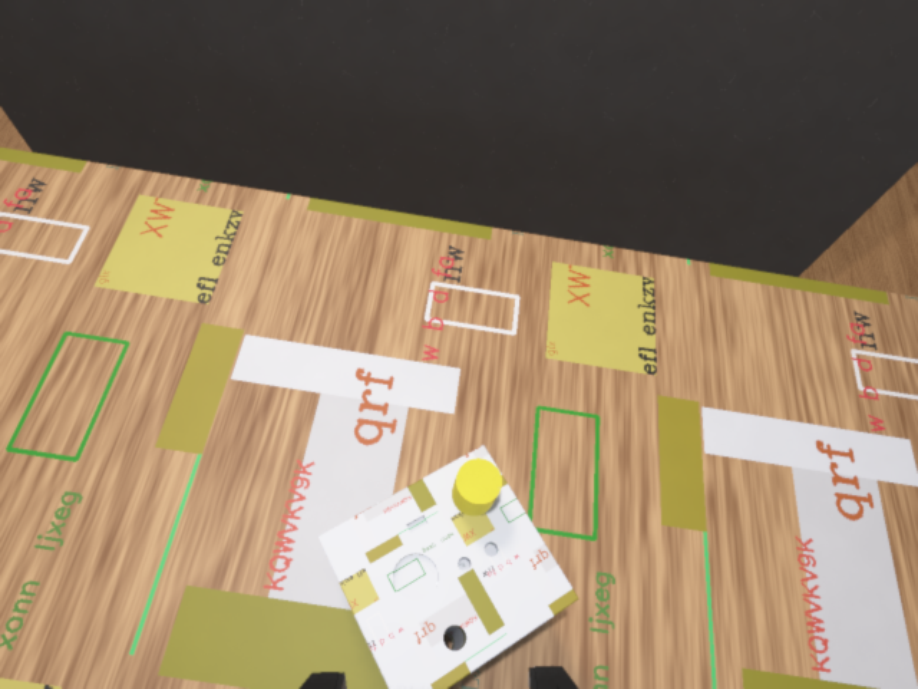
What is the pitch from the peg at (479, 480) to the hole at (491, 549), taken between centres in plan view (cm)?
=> 2.8 centimeters
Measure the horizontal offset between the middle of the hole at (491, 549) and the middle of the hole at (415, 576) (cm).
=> 3.9 centimeters
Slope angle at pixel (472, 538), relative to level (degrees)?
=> 0°
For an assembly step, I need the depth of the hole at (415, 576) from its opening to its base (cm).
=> 0.3 centimeters
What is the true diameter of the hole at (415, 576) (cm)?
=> 2.2 centimeters
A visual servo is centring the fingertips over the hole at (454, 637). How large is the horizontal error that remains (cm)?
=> 2.3 centimeters
